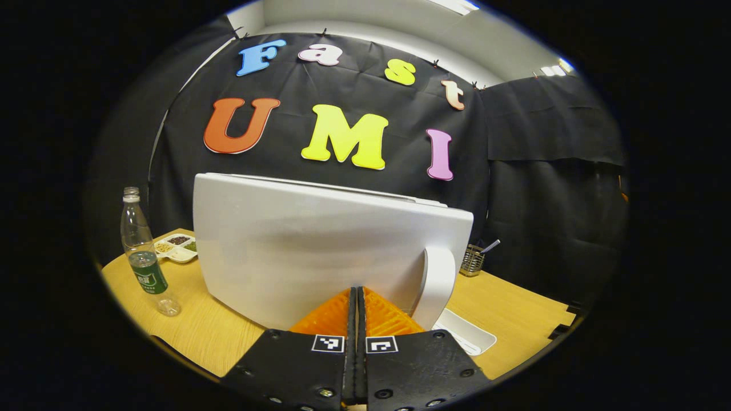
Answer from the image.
1. What is the distance between the camera and the microwave door seen at <319, 246> (centimeters)? Number only.
13.8
2. Farther one, the spot at <261, 305> or the spot at <357, 93>?
spot at <357, 93>
3. Range to the spot at <404, 152> (centimeters)? Number only.
73.3
4. Depth estimate for the spot at <322, 255>, please. Give it in centimeters. Number only.
13.9
5. Compute the norm of the vector from the microwave door seen at <319, 246> to the spot at <261, 305>. Give it in centimeters. Number only.
11.5
6. Distance of the spot at <479, 298> from camera < 20cm?
No.
7. Find the distance between the spot at <286, 244> and the camera. Give it in centimeters. Number only.
13.9
8. What's the distance between the spot at <286, 244> and the spot at <357, 93> (centimeters)? Number only.
80.9
